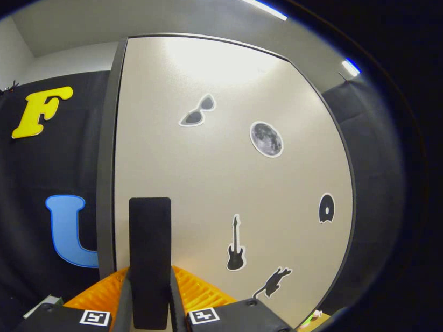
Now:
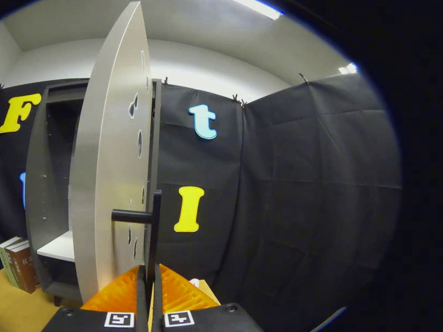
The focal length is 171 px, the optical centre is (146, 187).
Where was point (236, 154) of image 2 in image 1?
hidden
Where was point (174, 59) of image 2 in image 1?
hidden
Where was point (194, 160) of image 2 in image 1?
hidden
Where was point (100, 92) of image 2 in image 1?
moved
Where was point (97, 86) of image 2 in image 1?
moved
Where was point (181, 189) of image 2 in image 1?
hidden
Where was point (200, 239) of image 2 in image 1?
hidden
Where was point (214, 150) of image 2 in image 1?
hidden
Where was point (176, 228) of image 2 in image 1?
hidden
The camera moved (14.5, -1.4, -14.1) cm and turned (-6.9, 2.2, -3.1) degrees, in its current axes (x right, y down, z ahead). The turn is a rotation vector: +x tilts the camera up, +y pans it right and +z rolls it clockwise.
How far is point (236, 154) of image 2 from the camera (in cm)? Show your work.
In image 1: hidden, so can't triangulate
Depth ≈ 82.6 cm
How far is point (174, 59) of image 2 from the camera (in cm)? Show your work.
In image 1: hidden, so can't triangulate
Depth ≈ 80.4 cm
